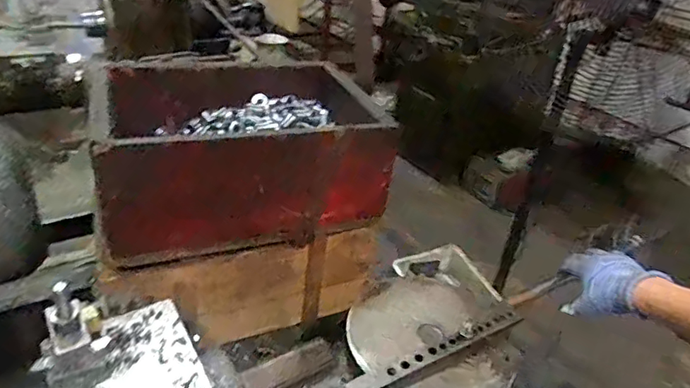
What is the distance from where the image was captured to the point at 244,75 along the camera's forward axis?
2.583 ft

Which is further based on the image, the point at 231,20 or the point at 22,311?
the point at 231,20

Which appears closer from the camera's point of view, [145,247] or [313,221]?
[145,247]

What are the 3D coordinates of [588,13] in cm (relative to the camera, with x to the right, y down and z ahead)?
(62.6, -46.3, 126.8)

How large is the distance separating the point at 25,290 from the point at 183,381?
496mm

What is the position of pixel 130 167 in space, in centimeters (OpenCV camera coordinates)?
(-22.7, -2.9, 54.7)

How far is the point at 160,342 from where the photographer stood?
481 mm

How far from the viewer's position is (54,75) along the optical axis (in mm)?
1105

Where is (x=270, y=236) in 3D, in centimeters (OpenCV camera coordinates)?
(-9.3, 5.2, 65.1)

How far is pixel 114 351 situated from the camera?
465 millimetres

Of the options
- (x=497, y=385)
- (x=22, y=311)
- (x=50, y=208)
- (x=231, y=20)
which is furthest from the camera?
(x=231, y=20)

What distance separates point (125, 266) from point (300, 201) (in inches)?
8.29

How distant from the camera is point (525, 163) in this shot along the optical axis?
2738 millimetres

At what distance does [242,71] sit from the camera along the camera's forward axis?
30.79 inches

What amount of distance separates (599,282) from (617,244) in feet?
7.072

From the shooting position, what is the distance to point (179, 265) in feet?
2.034

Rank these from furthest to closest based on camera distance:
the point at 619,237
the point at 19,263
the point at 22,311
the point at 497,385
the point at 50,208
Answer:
the point at 619,237
the point at 50,208
the point at 22,311
the point at 19,263
the point at 497,385

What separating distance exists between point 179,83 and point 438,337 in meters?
0.515

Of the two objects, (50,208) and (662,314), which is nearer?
(662,314)

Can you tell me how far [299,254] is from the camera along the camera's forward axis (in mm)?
683

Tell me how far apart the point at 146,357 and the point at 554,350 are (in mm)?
1564

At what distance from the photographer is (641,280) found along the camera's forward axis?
0.604m

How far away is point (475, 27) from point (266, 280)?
1984 millimetres
